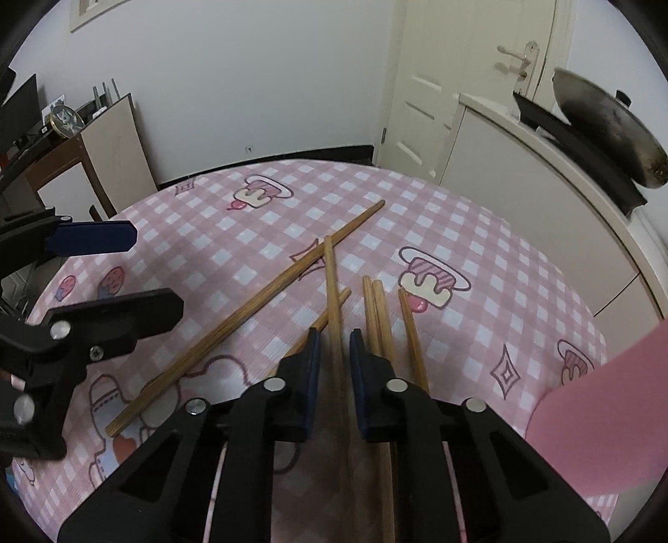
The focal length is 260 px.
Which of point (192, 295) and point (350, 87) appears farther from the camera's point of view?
point (350, 87)

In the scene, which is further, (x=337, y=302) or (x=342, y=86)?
(x=342, y=86)

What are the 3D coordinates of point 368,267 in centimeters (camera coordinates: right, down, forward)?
(2.2, -0.3, 16.2)

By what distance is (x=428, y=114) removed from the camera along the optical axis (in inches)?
38.99

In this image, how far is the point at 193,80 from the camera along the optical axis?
85.5cm

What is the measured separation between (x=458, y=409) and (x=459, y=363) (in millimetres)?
66

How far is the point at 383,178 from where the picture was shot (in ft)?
0.749

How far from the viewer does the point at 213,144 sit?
118.2 centimetres

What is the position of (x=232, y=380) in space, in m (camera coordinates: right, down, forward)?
(-0.050, 0.053, 0.113)

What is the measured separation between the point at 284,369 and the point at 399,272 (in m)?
0.099

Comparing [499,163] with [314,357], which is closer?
[314,357]

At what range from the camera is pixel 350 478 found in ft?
0.289

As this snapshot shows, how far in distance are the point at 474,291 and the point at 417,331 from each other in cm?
5.6

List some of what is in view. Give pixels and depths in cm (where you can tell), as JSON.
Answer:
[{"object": "desk", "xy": [63, 167]}, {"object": "pink checked tablecloth", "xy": [251, 234], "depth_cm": 17.3}]

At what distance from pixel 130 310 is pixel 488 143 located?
1.508ft

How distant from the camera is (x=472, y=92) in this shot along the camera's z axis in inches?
27.86

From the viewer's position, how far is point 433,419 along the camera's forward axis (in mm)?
61

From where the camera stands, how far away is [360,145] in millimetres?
1502
